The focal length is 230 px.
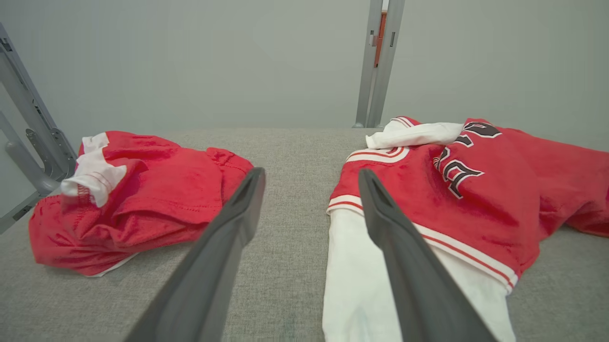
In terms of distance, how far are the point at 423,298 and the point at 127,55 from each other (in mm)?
827

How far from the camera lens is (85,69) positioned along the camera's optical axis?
2.078ft

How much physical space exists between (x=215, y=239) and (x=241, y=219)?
11mm

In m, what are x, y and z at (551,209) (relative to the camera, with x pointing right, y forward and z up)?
(0.227, 0.204, -0.042)

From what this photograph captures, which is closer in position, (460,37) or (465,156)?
(465,156)

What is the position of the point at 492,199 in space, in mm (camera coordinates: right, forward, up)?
(166, 201, -32)

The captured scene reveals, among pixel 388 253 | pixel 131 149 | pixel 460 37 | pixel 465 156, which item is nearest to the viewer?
pixel 388 253

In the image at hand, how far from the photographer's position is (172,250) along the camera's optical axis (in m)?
0.203

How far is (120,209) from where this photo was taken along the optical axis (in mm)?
178

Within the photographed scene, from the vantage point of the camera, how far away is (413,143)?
0.322m

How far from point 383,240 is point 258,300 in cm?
13.4

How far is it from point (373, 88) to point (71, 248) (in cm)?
69.5

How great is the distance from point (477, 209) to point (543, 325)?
9.3 centimetres

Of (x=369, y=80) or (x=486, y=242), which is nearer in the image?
(x=486, y=242)

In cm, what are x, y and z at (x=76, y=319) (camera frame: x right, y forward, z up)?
(-16.7, 15.8, -11.5)

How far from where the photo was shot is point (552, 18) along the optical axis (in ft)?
1.833

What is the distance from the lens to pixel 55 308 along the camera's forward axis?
0.164 m

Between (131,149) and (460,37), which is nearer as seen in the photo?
(131,149)

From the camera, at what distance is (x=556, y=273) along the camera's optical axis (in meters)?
0.182

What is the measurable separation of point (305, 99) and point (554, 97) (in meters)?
0.760

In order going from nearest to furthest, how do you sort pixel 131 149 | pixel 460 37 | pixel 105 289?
pixel 105 289, pixel 131 149, pixel 460 37

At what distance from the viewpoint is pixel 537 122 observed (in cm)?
72.2

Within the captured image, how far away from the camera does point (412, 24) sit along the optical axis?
58.0cm
